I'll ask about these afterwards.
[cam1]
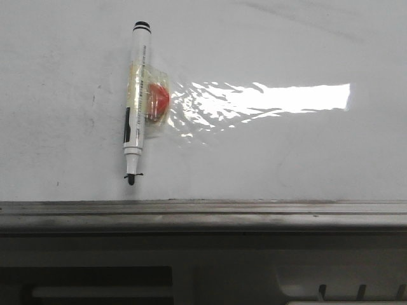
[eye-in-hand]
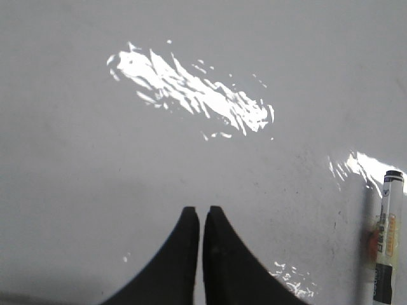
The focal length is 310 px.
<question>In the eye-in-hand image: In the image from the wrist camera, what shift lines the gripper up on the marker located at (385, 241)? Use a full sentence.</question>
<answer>The sideways and vertical offset from the gripper's axis to the marker located at (385, 241) is 5.8 inches to the right and 3.8 inches down.</answer>
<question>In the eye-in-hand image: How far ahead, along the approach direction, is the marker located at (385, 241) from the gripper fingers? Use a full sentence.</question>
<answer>Moving straight along its axis, the tool tip reaches the level of the marker located at (385, 241) after 4.4 inches.</answer>
